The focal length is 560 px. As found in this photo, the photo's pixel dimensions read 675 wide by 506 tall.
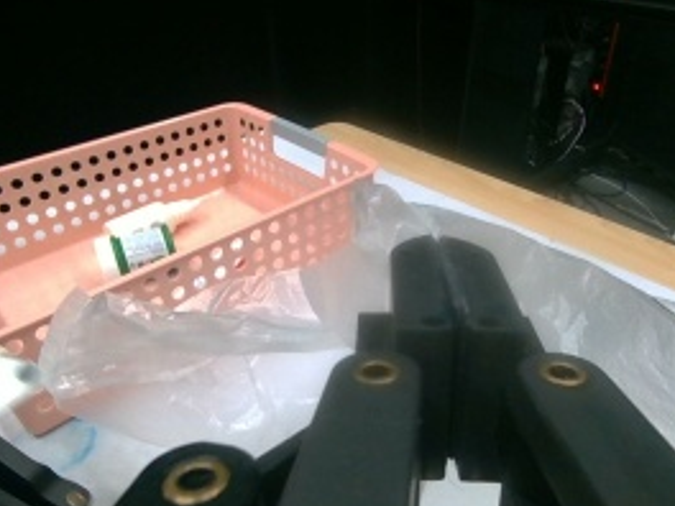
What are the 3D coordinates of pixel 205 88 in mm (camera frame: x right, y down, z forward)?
(-243, -308, 1074)

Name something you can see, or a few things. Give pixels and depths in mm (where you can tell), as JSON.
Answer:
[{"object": "basket", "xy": [44, 185], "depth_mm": 481}, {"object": "bag", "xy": [648, 333]}]

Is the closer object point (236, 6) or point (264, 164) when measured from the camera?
point (264, 164)

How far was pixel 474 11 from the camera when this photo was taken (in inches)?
58.67

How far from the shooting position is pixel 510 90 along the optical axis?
157.2 centimetres

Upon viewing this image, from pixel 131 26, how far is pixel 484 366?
1001 mm

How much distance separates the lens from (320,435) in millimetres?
60

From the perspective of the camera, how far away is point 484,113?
1633mm

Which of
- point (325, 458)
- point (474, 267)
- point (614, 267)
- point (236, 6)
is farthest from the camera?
point (236, 6)

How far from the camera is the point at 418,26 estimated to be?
1.410 metres

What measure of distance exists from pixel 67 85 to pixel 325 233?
2.198 feet

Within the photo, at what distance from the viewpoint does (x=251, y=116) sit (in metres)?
0.544

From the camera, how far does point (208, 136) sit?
0.558m

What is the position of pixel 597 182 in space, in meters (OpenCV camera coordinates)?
(0.886, -0.241, 1.825)

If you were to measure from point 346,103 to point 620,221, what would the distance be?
0.977 metres

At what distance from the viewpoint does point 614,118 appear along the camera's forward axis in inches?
71.99

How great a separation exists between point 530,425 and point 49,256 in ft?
1.660

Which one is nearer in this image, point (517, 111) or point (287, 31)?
point (287, 31)
